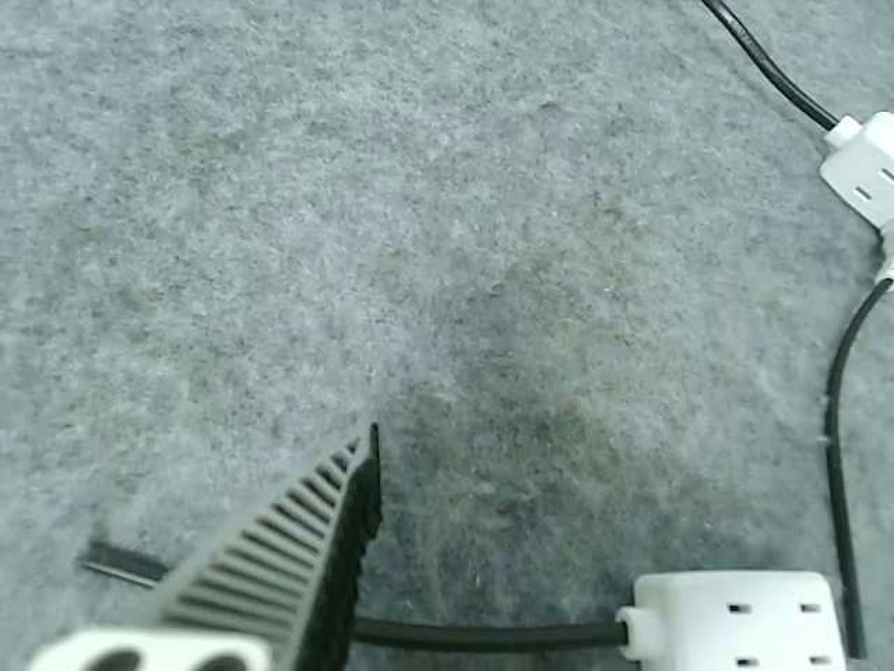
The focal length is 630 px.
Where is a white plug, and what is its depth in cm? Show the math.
Location: (713, 621)
Edges: (619, 621), (836, 621)
Apparent span = 836 - 619 = 217 px
True span ≈ 5.4 cm
Distance = focal length × true span / apparent span = 630 × 5.4 / 217 = 15.7 cm
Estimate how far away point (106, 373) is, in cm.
15.7
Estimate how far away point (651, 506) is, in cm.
17.9
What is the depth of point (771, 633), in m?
0.151
